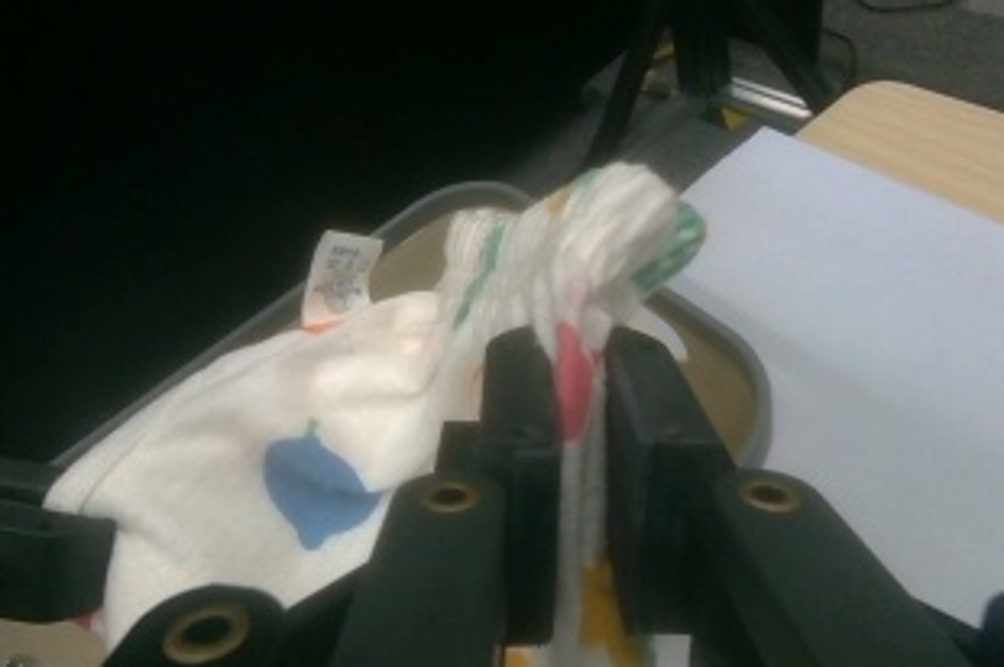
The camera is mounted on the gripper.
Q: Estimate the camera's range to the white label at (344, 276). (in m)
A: around 0.181 meters
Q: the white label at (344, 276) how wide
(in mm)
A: around 16 millimeters
